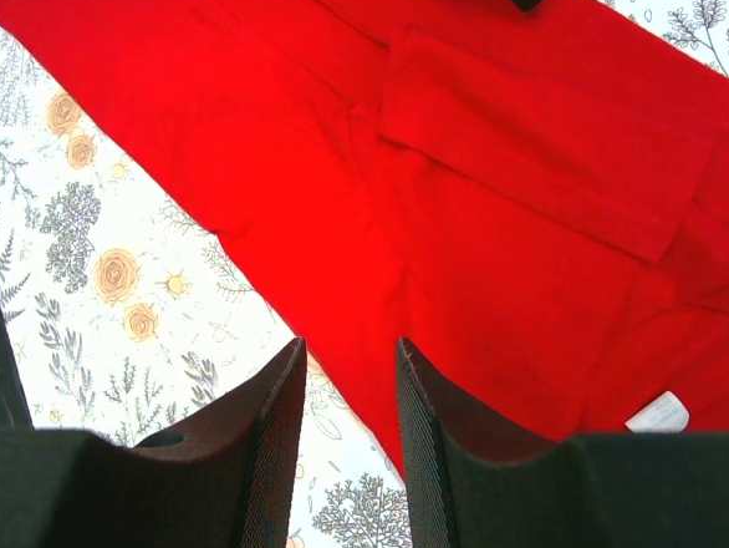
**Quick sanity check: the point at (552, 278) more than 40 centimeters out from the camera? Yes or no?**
no

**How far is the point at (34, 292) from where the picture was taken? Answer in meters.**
0.363 meters

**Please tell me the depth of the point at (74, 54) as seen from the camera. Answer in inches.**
15.0 inches

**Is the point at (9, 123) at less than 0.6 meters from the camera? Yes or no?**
yes

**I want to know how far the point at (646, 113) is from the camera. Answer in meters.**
0.250 meters

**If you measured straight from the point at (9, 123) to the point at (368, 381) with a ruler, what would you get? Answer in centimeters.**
37.1 centimeters

